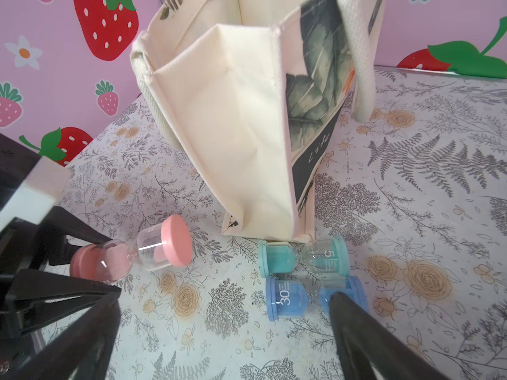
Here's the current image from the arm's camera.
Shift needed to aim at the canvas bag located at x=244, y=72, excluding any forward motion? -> That's 0.014 metres right and 0.088 metres up.
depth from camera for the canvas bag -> The depth is 0.152 metres.
